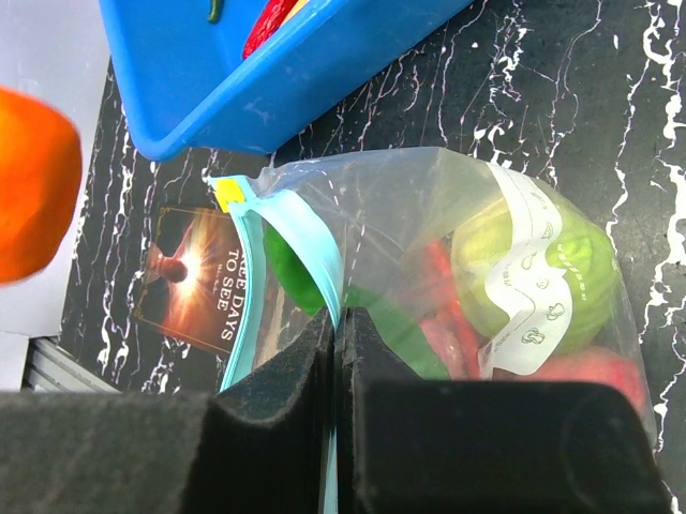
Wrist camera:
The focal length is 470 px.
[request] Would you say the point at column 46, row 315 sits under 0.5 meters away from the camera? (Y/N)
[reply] N
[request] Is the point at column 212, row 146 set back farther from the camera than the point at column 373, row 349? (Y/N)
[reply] Y
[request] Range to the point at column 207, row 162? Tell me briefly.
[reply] It's about 0.533 meters away.
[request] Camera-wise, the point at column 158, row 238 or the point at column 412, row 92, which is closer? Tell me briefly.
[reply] The point at column 412, row 92 is the nearer one.
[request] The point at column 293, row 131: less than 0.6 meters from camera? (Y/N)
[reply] Y
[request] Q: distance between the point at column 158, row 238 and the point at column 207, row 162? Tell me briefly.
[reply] ~0.112 meters
